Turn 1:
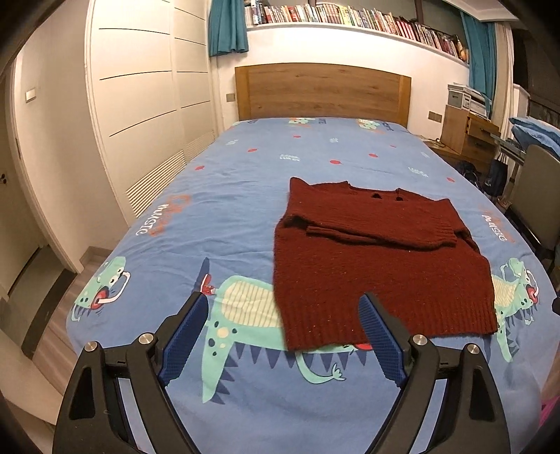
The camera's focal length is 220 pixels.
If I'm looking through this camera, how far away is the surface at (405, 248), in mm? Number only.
437

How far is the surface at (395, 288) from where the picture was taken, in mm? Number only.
367

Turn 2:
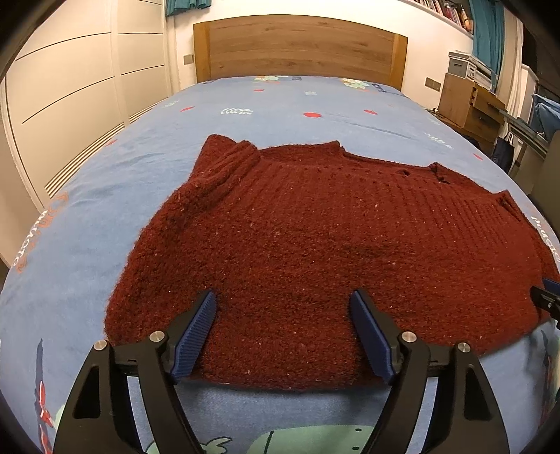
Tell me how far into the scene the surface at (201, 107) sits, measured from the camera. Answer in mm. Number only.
616

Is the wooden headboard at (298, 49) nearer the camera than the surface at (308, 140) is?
no

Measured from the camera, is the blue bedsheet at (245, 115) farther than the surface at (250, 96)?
no

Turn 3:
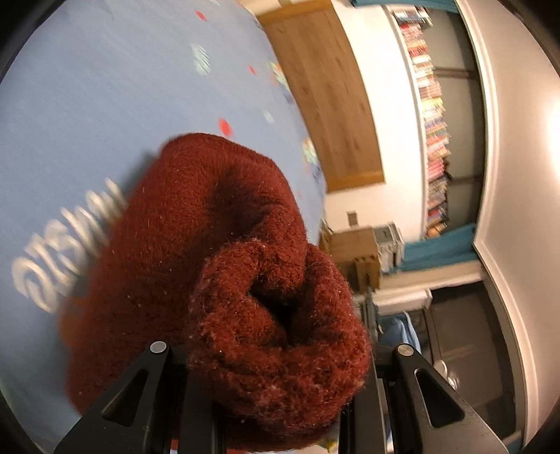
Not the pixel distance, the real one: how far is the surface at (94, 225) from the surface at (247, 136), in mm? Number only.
491

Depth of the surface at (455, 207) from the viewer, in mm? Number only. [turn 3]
1766

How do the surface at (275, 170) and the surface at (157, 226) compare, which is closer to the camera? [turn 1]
surface at (157, 226)

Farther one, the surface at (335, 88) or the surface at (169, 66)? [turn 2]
surface at (169, 66)

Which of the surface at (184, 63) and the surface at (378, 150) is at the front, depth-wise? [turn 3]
surface at (184, 63)

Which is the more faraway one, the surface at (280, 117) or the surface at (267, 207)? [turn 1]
surface at (280, 117)

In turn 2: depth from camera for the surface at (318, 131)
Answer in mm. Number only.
427

